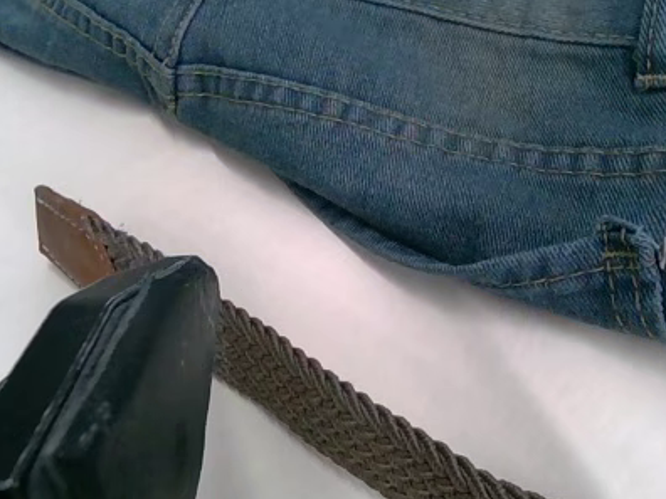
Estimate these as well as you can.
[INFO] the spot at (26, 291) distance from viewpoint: 0.19 m.
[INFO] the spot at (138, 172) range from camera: 0.22 m.
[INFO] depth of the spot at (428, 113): 0.18 m.
